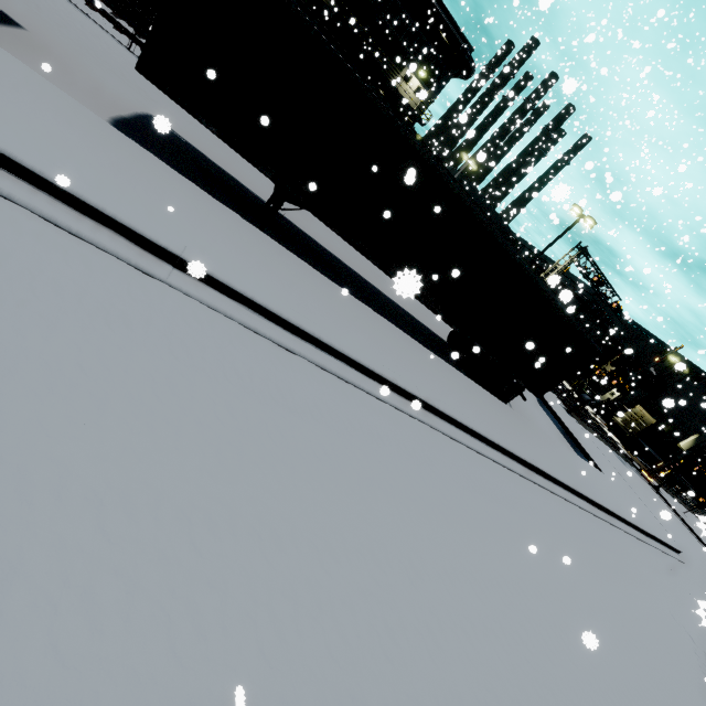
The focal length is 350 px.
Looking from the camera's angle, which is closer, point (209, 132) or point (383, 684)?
point (383, 684)

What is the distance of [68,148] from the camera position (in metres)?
4.71

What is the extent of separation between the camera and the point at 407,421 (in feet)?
22.1

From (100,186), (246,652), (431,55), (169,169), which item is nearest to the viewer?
(246,652)

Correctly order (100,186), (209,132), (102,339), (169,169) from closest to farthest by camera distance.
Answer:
(102,339)
(100,186)
(169,169)
(209,132)

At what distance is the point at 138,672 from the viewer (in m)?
2.05

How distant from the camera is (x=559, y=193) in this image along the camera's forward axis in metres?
3.42

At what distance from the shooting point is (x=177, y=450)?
314 cm

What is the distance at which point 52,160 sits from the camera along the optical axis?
4.30 meters

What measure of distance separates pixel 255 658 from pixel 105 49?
1399 centimetres

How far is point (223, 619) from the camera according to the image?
2.52 metres

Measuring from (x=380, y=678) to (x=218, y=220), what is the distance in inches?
266

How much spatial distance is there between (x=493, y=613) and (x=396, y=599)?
6.06ft

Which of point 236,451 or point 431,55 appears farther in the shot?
point 431,55

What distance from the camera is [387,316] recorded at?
1159 cm

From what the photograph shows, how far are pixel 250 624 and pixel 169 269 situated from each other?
13.6 feet

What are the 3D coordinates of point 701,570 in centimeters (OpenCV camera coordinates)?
(1853, 1160, 1880)

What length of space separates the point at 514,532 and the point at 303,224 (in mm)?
10693

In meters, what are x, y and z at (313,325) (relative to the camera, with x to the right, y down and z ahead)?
(-0.67, -0.46, 6.04)

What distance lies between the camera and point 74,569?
2.16 meters

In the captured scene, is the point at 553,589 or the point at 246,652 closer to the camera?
the point at 246,652

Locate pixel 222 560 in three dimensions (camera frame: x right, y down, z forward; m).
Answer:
(-1.03, 1.63, 2.77)

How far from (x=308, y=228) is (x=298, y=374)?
836cm
